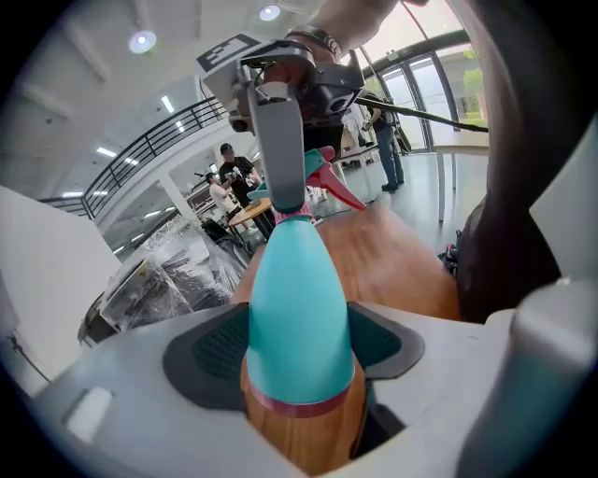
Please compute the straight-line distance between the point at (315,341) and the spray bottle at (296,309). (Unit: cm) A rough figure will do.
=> 2
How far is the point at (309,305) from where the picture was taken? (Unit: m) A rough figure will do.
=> 0.07
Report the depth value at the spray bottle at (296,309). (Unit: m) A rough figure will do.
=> 0.07
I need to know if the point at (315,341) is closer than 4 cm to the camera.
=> no
